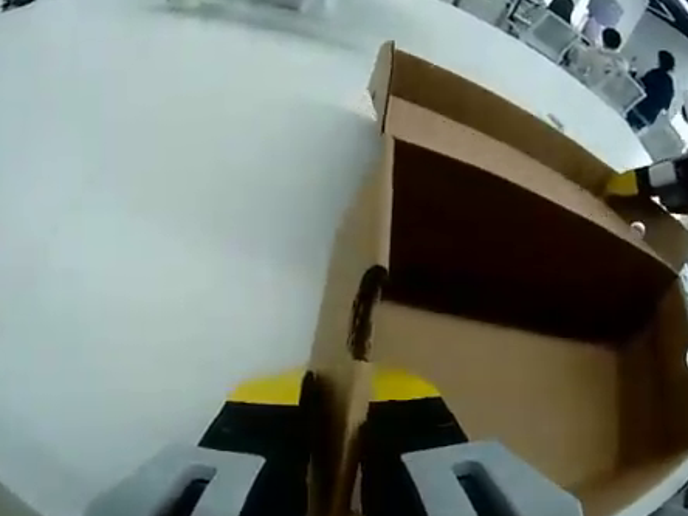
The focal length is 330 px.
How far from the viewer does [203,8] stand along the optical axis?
33.5 cm

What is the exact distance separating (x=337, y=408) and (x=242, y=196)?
5.95 inches

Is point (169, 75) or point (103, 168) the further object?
point (169, 75)

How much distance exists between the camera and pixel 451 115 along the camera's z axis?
264 millimetres

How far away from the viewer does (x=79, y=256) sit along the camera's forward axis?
146 millimetres

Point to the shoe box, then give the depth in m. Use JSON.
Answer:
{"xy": [513, 332], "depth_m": 0.196}

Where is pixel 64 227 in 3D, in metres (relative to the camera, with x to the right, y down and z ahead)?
(-0.174, -0.014, 0.150)

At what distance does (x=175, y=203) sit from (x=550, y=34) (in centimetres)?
308.7

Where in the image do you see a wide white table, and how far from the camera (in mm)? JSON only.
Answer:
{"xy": [109, 191], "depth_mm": 172}

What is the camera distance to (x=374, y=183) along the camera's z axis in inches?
4.69

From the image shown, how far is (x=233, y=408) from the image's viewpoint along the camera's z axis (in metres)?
0.083

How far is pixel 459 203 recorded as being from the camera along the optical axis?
14.2cm

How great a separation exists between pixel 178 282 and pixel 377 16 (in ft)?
1.797

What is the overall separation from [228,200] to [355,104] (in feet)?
0.537

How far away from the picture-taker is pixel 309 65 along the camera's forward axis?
0.302 m

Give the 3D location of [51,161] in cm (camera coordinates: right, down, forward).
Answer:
(-21.9, -6.6, 16.5)

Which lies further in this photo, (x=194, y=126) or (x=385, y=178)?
(x=194, y=126)

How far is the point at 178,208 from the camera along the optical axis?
0.597ft

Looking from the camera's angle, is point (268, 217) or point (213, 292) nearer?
point (213, 292)
